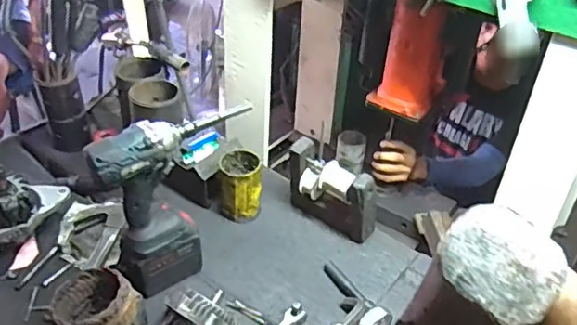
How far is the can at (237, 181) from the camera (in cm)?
105.1
